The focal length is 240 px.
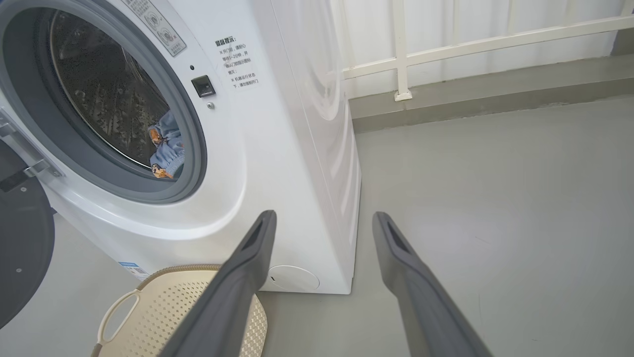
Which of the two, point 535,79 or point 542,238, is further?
point 535,79

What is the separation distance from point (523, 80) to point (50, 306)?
69.76 inches

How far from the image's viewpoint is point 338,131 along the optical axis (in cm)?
47.7

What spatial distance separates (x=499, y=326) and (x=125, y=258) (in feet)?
2.521

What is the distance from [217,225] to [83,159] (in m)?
0.264

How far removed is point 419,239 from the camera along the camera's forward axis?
552 mm

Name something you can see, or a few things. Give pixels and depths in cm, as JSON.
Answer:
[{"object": "clothes", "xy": [166, 148], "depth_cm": 42.5}, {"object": "white railing", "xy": [401, 49], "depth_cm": 88.0}]

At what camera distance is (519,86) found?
0.859 m

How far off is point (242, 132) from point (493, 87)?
40.30 inches

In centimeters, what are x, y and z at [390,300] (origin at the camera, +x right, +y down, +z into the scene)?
(13.9, 23.0, 45.9)

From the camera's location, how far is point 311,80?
1.095ft

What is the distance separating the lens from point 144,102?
0.579 meters

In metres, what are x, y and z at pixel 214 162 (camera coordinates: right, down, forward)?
(-0.146, -0.025, 0.343)

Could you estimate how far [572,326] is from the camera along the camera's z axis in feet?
1.131

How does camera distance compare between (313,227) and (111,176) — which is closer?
(313,227)

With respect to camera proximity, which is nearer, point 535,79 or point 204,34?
point 204,34

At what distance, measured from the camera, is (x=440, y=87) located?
100.4 centimetres

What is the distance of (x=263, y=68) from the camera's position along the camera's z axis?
23.1 cm
